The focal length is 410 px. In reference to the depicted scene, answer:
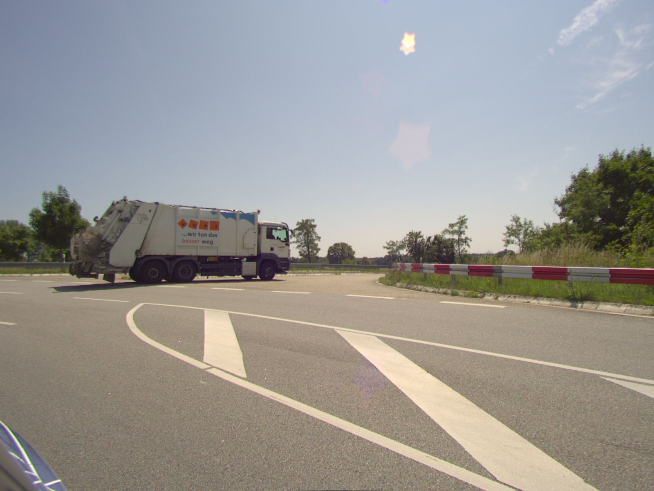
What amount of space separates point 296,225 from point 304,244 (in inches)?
104

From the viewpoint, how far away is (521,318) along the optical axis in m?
7.30

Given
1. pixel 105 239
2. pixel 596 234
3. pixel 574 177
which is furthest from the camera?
pixel 574 177

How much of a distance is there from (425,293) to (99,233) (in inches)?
512

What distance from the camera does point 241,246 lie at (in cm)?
2012

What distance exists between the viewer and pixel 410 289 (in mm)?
14354

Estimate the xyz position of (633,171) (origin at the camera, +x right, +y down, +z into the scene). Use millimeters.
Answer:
(20237, -4767, 26126)

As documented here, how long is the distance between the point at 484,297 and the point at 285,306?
17.2ft

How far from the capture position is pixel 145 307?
1087 centimetres

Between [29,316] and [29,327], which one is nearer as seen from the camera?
[29,327]

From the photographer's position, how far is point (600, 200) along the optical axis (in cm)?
2459

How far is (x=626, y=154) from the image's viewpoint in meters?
27.1

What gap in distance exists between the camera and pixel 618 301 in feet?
26.3

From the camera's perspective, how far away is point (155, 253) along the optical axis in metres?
17.8

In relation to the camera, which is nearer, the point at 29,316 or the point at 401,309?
the point at 401,309

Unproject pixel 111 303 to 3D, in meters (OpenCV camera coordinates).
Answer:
(-6.03, 1.58, 11.71)

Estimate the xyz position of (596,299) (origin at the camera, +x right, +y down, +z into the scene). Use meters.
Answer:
(5.63, 1.10, 8.29)

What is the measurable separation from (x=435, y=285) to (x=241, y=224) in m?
10.7

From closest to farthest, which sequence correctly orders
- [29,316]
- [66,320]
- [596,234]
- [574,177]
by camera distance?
[66,320] < [29,316] < [596,234] < [574,177]

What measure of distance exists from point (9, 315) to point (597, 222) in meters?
32.1

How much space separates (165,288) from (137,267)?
8.15 ft

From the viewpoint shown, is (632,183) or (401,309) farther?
(632,183)

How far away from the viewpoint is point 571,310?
7974mm
